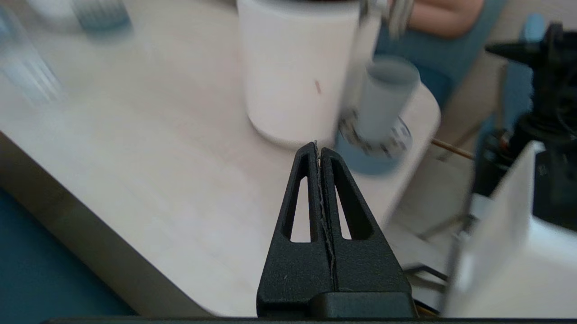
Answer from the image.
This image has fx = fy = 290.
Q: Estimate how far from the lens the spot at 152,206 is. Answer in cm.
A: Approximately 44.1 centimeters.
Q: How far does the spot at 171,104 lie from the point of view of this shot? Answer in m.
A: Approximately 0.602 meters.
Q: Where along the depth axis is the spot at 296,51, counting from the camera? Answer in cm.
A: Approximately 38.4 centimeters.
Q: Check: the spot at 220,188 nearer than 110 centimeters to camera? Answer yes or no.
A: Yes.
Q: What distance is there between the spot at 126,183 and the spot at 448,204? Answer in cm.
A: Approximately 133.1 centimeters.
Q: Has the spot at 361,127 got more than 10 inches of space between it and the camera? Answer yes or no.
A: Yes.
